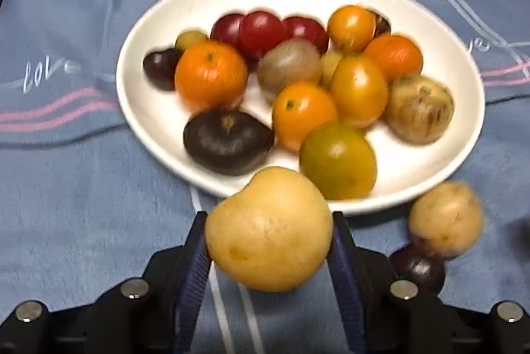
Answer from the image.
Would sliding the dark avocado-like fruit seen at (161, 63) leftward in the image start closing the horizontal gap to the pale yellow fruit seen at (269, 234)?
No.
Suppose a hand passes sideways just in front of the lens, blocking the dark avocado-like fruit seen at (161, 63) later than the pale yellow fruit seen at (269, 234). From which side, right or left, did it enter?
Right.
